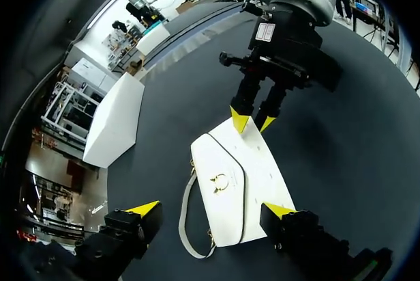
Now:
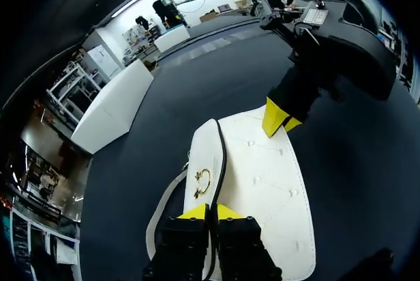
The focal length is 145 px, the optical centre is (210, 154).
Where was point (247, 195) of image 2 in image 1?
[234, 188]
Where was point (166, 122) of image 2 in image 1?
[166, 131]
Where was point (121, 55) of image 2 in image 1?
[106, 62]
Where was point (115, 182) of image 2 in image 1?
[134, 191]
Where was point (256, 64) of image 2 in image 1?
hidden
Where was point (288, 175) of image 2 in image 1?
[260, 172]
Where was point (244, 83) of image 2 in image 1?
[227, 84]
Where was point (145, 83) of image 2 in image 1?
[138, 93]
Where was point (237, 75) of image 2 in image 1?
[220, 76]
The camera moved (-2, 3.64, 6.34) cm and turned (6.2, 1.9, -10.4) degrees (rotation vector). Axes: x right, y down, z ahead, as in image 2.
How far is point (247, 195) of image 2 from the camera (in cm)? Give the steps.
Same point in image 1: (234, 188)
Lens distortion: small
Corrected for the turn = (234, 188) rotated by (-6.2, -1.9, 10.4) degrees = (222, 208)
Parallax in x = 222 − 247 = -25 px
Pixels from centre = 222 − 210 = 12 px
Depth = (focal length × move right − pixels from centre × move ahead) ÷ parallax = (145 × (-2) − 12 × 6.34) ÷ (-25) = (-290 − 76.08) ÷ (-25) = -366.08 ÷ (-25) = 14.6 cm
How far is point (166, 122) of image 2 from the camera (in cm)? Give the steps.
Same point in image 1: (166, 131)
Lens distortion: small
Corrected for the turn = (166, 131) rotated by (-6.2, -1.9, 10.4) degrees = (165, 139)
Parallax in y = 139 − 122 = 17 px
Pixels from centre = 139 − 154 = -15 px
Depth = (focal length × move down − pixels from centre × move ahead) ÷ parallax = (145 × 3.64 − (-15) × 6.34) ÷ 17 = (527.8 − (-95.1)) ÷ 17 = 622.9 ÷ 17 = 36.6 cm
